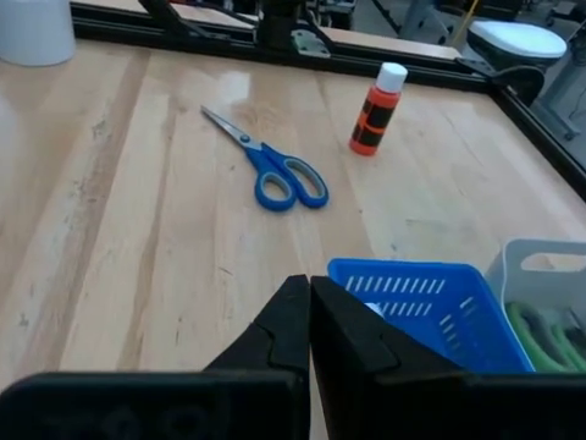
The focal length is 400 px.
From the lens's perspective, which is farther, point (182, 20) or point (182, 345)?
point (182, 20)

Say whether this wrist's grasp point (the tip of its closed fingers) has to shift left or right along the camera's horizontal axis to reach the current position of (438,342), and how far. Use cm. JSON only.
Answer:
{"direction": "right", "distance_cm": 10.6}

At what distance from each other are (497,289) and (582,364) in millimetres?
86

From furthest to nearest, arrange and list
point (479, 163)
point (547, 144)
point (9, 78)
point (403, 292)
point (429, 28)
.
1. point (429, 28)
2. point (547, 144)
3. point (479, 163)
4. point (9, 78)
5. point (403, 292)

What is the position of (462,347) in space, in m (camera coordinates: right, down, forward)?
(0.119, 0.090, 0.285)

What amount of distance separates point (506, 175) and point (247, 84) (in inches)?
13.67

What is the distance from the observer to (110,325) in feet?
0.84

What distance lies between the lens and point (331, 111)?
1.714ft

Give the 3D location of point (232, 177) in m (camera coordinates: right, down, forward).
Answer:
(-0.060, -0.042, 0.389)

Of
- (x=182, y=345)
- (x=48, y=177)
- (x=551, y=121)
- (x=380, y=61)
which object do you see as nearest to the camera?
(x=182, y=345)

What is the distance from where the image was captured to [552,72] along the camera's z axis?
274.4 centimetres

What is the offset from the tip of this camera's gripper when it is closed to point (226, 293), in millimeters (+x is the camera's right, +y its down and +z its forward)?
(-54, 37, 186)

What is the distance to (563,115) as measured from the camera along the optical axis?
8.980 feet

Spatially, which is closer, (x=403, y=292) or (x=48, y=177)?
(x=403, y=292)

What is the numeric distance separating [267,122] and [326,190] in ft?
0.43

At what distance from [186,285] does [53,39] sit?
369 mm

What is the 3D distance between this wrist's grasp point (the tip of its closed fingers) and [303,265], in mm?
223

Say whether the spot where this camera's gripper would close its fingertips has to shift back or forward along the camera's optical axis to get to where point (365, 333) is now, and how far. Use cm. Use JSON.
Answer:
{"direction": "back", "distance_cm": 3.8}

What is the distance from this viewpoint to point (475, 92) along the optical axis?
66.4 centimetres

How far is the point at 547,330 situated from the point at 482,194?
0.18 meters

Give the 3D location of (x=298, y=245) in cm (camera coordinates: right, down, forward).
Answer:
(0.4, 2.2, 34.6)

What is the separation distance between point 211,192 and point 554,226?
37.0cm

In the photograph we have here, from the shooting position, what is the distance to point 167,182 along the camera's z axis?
14.38 inches

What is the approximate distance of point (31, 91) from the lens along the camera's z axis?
0.42 m

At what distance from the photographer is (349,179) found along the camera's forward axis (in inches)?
16.85

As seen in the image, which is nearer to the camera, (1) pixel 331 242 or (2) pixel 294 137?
(1) pixel 331 242

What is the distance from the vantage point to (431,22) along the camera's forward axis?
3.59 metres
